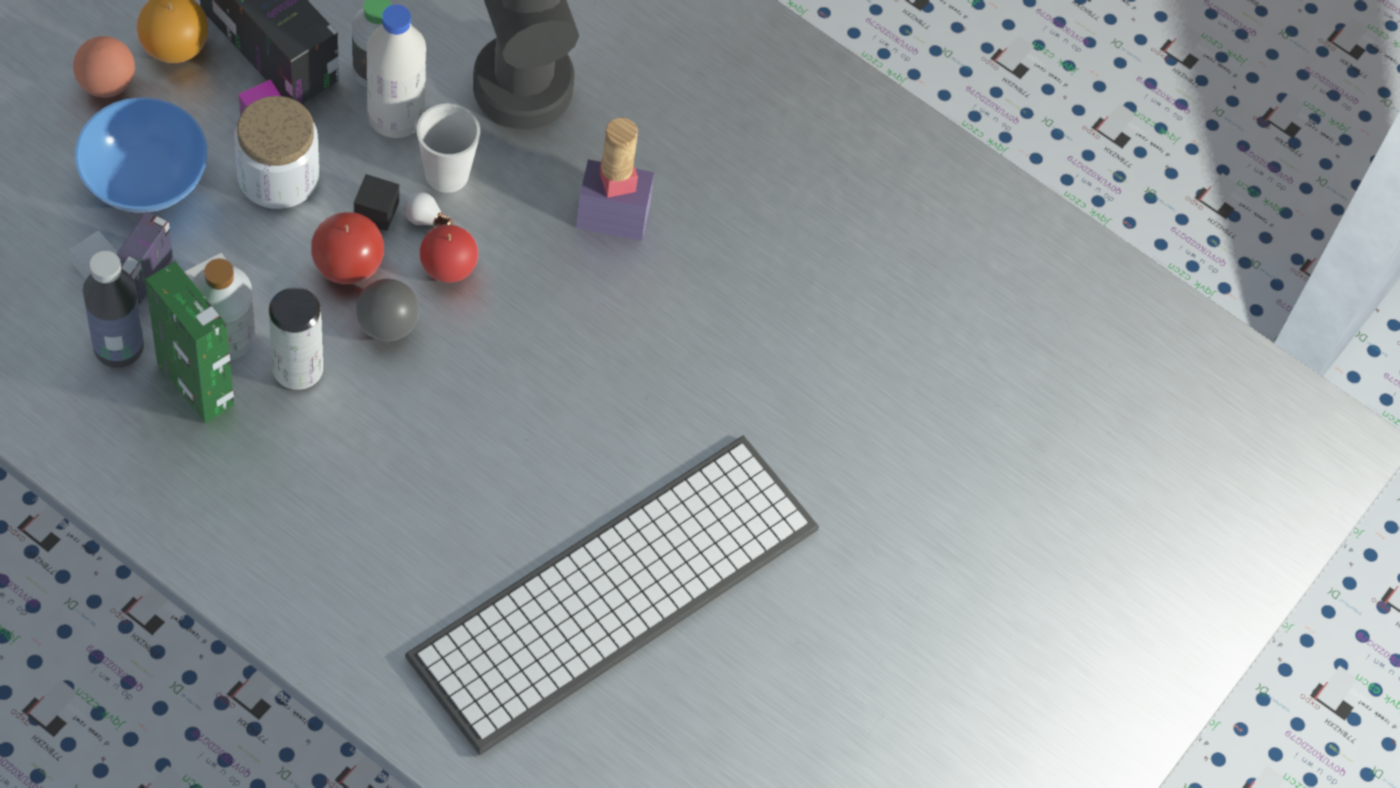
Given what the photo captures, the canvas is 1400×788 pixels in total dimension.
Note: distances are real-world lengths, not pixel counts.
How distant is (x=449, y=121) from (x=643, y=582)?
564mm

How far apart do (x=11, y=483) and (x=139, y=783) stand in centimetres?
47.5

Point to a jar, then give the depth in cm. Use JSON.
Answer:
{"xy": [276, 152], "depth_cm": 321.4}

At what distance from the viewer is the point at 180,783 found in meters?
3.966

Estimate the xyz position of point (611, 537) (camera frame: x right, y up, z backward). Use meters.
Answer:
(-0.091, -0.148, -3.133)

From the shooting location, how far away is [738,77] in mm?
3433

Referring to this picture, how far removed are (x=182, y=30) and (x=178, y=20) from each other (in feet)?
0.038

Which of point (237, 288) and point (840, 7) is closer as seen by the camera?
point (237, 288)

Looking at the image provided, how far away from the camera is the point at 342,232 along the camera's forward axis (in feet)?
10.530

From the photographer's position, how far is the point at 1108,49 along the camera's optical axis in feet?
15.241

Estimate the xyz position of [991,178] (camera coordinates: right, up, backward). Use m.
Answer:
(0.327, 0.242, -3.401)

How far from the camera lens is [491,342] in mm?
3246

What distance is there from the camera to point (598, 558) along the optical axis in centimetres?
312.1

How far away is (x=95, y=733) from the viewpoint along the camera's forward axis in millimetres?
3988

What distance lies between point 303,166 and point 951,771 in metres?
0.938

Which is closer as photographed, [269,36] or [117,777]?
[269,36]

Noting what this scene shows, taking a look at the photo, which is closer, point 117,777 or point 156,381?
point 156,381

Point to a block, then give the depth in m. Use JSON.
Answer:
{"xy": [614, 209], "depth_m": 3.274}

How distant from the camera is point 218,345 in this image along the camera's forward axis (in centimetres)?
305.2
